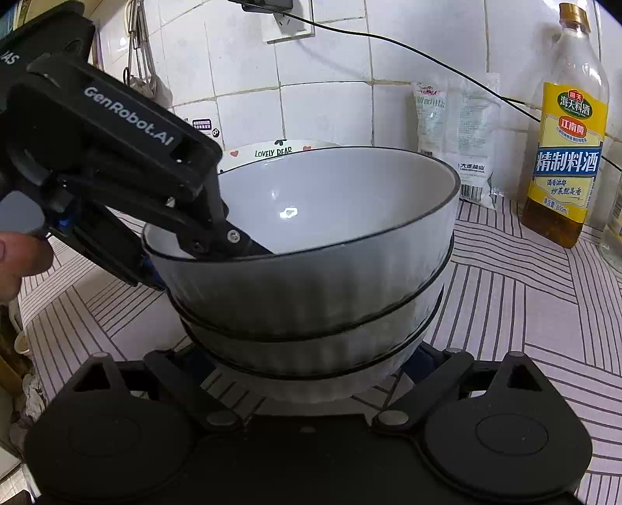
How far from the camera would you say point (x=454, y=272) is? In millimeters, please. 195 millimeters
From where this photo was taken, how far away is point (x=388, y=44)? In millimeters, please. 259 millimeters
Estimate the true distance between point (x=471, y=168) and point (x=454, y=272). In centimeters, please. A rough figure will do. 14 centimeters
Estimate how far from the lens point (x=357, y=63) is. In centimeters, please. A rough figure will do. 30 centimeters
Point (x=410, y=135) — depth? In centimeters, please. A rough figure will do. 32 centimeters
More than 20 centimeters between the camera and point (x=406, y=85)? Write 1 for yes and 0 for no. 1
